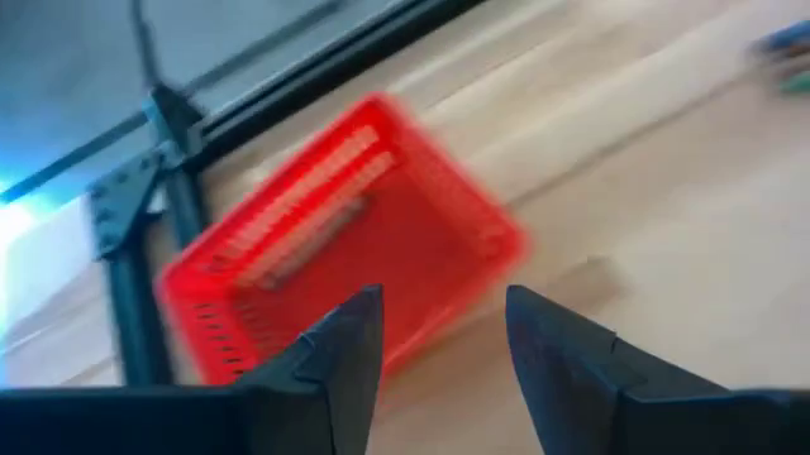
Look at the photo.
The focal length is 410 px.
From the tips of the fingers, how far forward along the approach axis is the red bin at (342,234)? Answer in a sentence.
Moving straight along its axis, the tool tip reaches the level of the red bin at (342,234) after 139 mm.

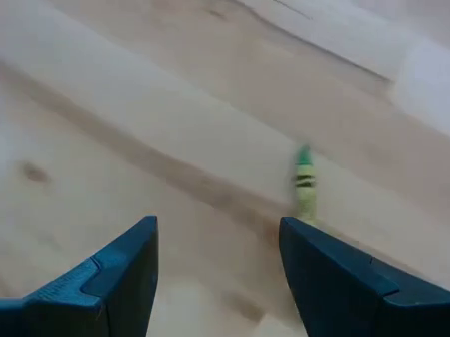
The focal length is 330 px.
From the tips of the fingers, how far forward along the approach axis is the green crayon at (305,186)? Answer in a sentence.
Moving straight along its axis, the tool tip reaches the level of the green crayon at (305,186) after 74 mm.

